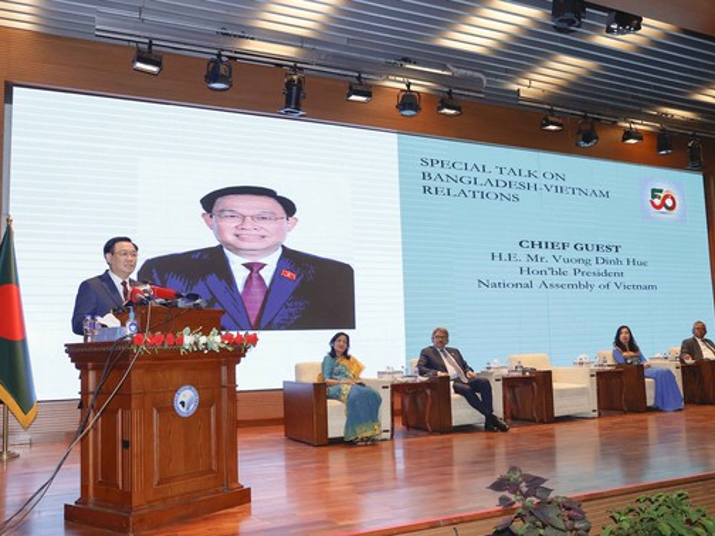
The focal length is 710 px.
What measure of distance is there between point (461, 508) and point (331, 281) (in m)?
4.37

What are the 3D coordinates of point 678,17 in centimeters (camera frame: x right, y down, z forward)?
(229, -178, 510)

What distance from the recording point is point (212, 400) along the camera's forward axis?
3.70 metres

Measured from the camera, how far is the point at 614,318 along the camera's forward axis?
967 centimetres

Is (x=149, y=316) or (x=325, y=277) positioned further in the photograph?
(x=325, y=277)

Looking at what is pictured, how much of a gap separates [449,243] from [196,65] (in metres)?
3.52

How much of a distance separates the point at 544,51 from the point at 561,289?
3.13 m

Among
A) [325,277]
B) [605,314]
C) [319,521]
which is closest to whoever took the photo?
[319,521]

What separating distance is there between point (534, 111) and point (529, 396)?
13.2ft

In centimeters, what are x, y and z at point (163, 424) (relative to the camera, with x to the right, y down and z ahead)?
(-95, 77, 343)

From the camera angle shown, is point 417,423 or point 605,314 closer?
point 417,423

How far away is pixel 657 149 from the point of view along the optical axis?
9.78 metres

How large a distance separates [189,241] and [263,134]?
1449 mm

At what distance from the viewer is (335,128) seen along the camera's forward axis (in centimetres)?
802

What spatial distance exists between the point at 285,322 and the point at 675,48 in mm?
5187

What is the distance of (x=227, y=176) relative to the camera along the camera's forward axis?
7284 mm

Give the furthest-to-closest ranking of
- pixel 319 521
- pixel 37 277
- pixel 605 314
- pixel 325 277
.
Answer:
pixel 605 314 → pixel 325 277 → pixel 37 277 → pixel 319 521

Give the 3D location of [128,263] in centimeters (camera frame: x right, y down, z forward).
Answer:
(-148, -3, 451)

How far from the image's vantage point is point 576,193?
31.8ft

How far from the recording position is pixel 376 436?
6224 millimetres

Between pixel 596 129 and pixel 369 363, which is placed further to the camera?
pixel 596 129

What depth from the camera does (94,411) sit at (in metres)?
3.49

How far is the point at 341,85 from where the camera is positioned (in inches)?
319
